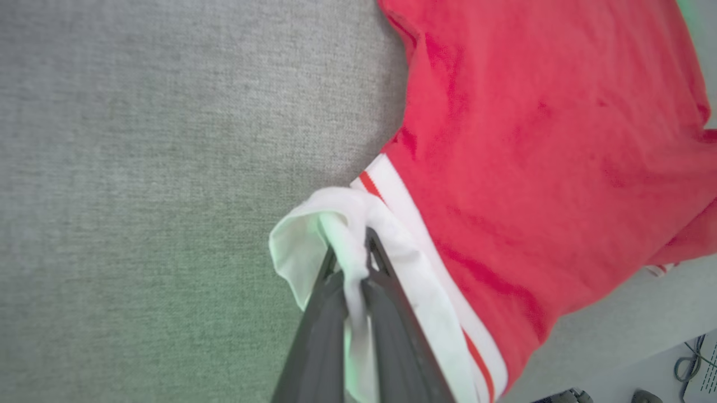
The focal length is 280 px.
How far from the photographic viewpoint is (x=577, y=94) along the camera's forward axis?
0.520 ft

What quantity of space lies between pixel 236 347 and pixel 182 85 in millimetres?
104

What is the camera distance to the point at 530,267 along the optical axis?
140 millimetres

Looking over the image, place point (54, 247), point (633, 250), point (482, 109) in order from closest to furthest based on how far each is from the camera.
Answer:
point (54, 247)
point (482, 109)
point (633, 250)

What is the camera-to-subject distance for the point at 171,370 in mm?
104

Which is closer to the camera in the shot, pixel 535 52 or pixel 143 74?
pixel 143 74

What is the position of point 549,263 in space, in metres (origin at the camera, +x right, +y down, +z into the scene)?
(0.102, 0.038, 0.144)

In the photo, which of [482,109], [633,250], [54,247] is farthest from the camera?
[633,250]

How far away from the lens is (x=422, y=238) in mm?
121

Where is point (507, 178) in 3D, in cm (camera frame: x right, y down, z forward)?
(7.7, -0.7, 14.1)

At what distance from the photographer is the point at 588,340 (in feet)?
0.558

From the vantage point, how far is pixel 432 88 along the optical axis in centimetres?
12.6

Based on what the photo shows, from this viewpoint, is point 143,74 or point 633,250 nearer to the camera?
point 143,74

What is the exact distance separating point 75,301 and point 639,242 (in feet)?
0.936

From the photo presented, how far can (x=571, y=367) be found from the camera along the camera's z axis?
0.168 m

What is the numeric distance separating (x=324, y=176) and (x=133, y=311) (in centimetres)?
8.7

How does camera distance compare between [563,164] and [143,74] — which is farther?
[563,164]

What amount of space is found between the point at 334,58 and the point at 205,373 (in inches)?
5.50

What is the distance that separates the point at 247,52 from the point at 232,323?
0.353 feet

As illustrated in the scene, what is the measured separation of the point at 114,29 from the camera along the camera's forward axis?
9.4 centimetres

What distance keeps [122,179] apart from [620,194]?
0.828ft

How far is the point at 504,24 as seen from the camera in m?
0.143

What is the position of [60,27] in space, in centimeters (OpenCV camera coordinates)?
(-10.4, -5.8, 8.9)
